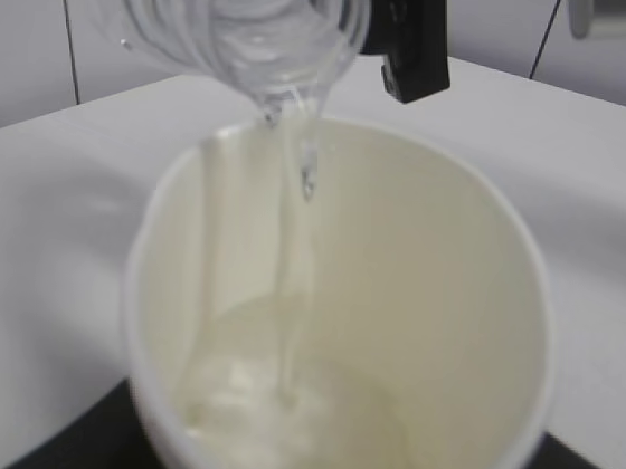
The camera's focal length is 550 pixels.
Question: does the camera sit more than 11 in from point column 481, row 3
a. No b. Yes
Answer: b

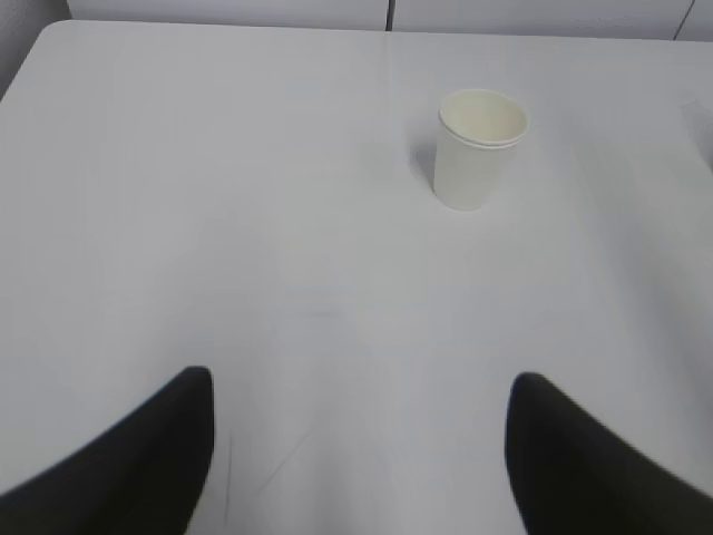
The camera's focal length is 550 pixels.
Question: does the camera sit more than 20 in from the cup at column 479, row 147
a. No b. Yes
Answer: a

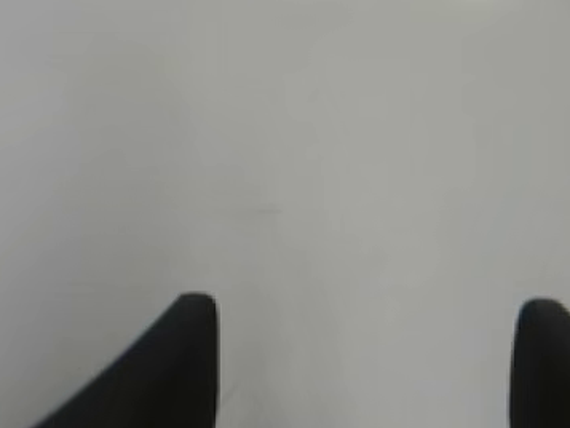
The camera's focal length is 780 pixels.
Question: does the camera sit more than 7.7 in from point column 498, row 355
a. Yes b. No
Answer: a

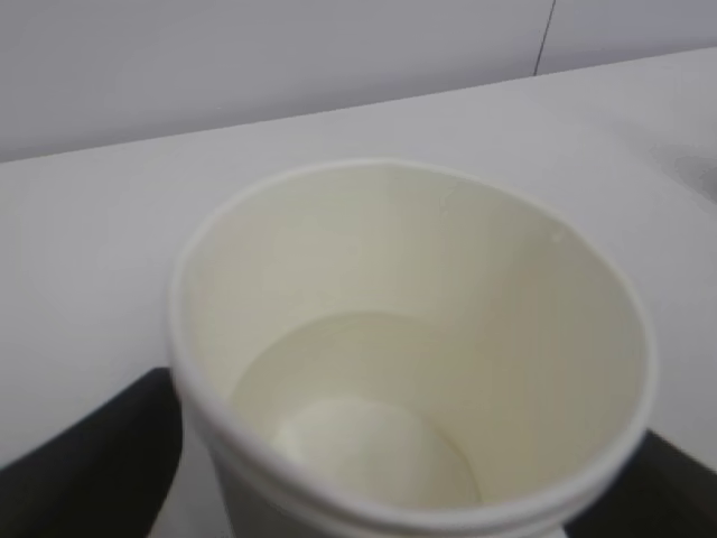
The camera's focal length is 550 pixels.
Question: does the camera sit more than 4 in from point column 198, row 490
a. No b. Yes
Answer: b

